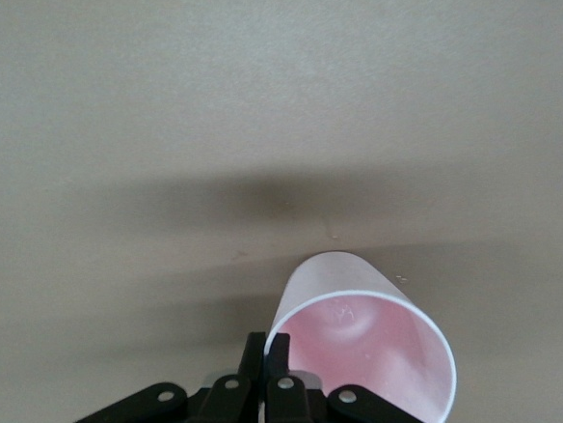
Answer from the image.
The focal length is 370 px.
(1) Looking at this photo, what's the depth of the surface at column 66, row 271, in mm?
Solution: 220 millimeters
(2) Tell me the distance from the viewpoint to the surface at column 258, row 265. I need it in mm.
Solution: 216 millimeters
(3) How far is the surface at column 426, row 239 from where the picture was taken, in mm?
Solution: 211 millimeters
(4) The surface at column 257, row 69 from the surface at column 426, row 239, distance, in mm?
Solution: 131 millimeters
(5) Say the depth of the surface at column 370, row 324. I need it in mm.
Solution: 211 millimeters
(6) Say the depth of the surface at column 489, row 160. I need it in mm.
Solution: 199 millimeters
